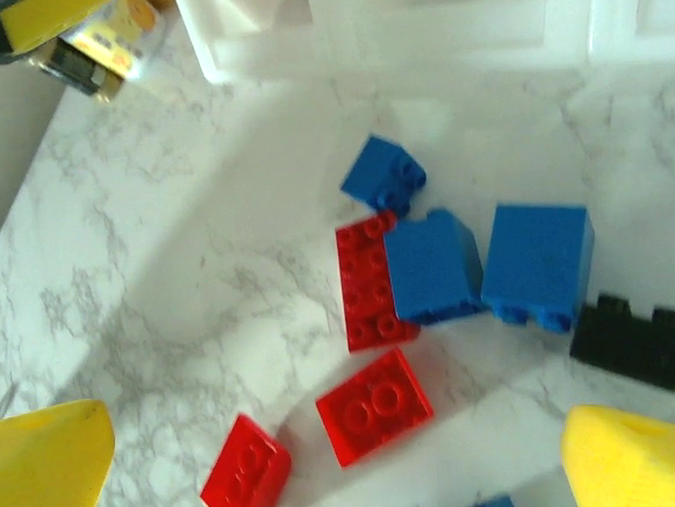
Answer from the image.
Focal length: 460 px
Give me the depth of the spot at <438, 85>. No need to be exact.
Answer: Somewhere near 246 mm.
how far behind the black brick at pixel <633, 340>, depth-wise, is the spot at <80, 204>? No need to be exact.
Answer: Approximately 294 mm.
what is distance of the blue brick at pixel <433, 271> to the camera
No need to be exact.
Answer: The depth is 185 mm.
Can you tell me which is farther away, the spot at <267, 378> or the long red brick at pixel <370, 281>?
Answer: Looks like the spot at <267, 378>.
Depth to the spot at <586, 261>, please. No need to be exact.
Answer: 170 mm, roughly.
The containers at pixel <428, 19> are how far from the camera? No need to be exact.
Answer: The containers at pixel <428, 19> sit about 206 mm away.
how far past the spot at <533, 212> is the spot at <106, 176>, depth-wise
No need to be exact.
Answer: Approximately 254 mm.
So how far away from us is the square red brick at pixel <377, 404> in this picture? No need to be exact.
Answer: The depth is 195 mm.
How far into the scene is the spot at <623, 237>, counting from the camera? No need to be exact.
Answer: Close to 179 mm.
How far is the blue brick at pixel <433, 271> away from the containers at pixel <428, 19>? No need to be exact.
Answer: Approximately 115 mm.
